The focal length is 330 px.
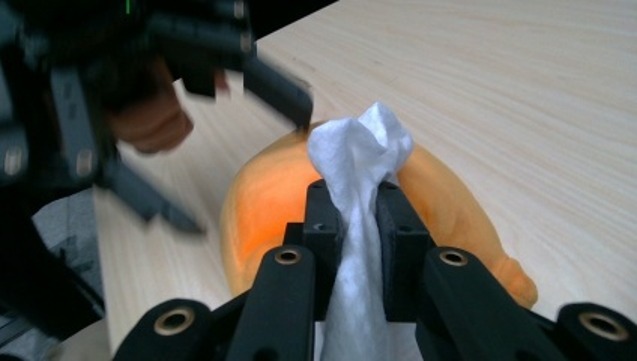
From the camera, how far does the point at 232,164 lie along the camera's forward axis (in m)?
0.318

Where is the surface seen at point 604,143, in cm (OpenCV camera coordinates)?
(20.6, -2.6, 23.3)

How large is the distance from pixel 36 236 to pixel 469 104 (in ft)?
1.584

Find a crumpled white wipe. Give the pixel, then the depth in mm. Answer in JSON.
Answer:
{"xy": [359, 154], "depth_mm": 97}

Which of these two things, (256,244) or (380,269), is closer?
(380,269)

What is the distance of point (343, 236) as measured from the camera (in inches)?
3.32

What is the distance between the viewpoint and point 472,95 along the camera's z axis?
1.000ft

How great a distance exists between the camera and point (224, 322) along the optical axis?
0.202ft

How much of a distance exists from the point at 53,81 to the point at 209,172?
7.50 inches

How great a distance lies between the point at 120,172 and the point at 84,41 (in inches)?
2.51

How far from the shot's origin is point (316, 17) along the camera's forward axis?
53.8cm

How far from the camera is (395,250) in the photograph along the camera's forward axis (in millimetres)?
73

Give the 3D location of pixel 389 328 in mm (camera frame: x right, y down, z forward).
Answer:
(17, 36, 79)

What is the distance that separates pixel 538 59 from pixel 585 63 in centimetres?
3.7

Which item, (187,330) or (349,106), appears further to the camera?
(349,106)

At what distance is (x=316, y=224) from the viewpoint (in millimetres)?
77

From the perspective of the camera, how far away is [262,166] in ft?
0.438

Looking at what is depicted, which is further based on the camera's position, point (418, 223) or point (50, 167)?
point (50, 167)
